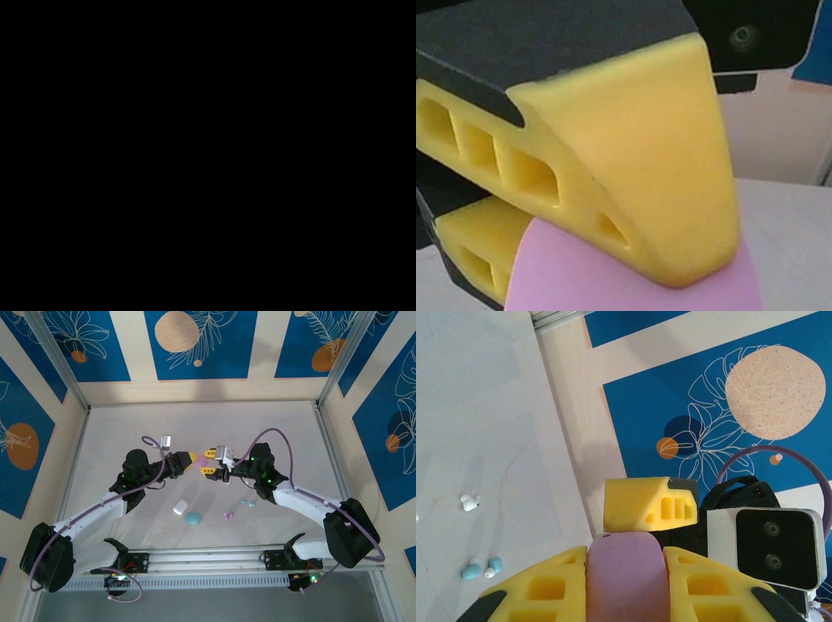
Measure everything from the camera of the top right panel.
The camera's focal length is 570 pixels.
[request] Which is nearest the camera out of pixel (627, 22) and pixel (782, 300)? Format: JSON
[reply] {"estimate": "pixel (627, 22)"}
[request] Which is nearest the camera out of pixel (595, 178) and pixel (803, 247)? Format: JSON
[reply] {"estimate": "pixel (595, 178)"}
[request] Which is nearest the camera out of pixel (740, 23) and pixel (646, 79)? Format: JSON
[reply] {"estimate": "pixel (646, 79)"}
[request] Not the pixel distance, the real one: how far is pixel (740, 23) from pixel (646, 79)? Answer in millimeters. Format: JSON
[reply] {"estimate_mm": 84}
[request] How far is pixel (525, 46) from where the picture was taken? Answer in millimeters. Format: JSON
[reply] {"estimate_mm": 92}
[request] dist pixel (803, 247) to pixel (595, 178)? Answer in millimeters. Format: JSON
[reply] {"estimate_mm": 608}
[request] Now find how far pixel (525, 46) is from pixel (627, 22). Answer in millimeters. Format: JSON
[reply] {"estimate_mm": 18}
